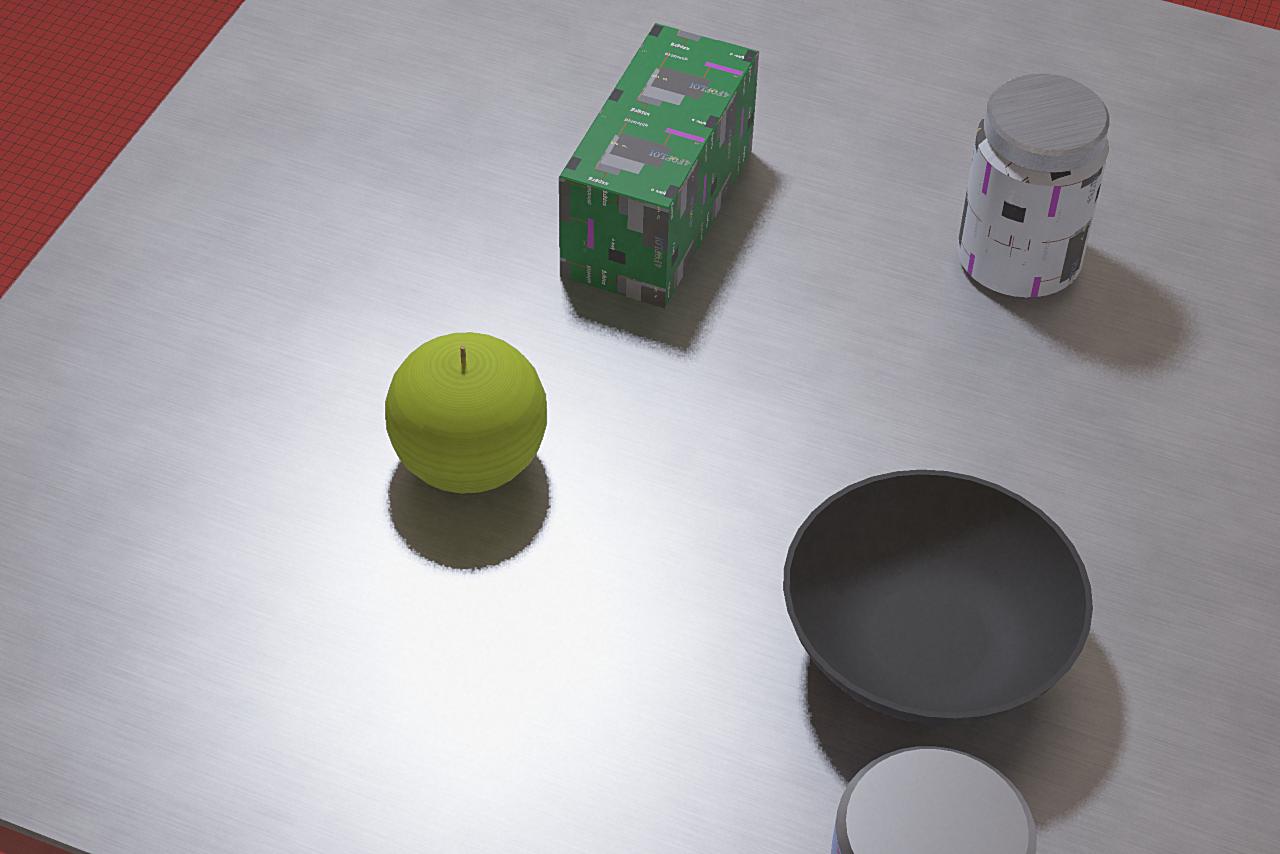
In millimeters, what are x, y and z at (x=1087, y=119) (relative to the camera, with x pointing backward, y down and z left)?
(-1158, -155, -225)

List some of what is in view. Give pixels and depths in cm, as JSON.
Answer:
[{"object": "jar", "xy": [1033, 185], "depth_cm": 115.6}, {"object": "box", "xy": [657, 164], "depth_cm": 117.8}]

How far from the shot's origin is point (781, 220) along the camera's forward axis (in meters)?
1.26

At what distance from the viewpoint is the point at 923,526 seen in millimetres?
1097

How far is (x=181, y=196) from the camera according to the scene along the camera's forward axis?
1261mm

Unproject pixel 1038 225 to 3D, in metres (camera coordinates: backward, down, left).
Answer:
(-1.175, -0.103, -0.204)

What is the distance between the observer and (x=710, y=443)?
1.15m

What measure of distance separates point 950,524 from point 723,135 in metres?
0.26

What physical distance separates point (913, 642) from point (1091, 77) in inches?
16.93

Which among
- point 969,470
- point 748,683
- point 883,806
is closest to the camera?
point 883,806

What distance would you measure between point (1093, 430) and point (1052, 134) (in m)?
0.15

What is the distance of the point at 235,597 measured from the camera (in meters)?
1.08

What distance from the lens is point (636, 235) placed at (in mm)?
1180

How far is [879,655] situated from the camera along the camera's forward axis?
106.5 cm

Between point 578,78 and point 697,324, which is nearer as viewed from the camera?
point 697,324

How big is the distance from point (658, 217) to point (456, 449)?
0.568 feet

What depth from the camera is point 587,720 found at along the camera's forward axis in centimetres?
104.3
